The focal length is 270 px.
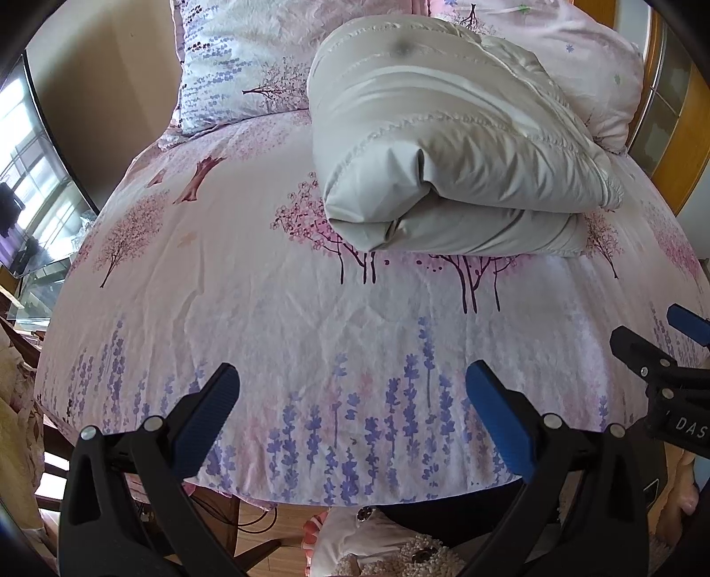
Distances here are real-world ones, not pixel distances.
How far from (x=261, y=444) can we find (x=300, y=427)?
0.027 meters

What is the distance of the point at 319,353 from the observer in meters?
0.167

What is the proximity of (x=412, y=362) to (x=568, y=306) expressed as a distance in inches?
5.71

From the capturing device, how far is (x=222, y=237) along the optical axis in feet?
0.741

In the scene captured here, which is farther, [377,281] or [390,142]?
[377,281]

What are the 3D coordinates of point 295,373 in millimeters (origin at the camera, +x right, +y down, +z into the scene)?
(-36, 51, 161)

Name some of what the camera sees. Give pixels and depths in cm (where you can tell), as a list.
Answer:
- window (27,177)
- pink flowered bed sheet (310,319): 18.0 cm

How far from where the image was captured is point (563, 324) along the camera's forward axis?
0.167m

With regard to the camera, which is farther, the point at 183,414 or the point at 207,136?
the point at 207,136

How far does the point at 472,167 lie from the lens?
10.6 cm

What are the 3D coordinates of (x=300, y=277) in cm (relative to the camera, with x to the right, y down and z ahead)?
(-3.9, -1.0, 19.9)

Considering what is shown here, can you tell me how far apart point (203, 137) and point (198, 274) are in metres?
0.321

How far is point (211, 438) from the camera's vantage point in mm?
75

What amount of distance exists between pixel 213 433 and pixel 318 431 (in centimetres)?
7.8

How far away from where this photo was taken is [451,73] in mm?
118

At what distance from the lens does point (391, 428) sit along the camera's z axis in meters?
0.142

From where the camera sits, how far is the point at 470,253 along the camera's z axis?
0.176 metres
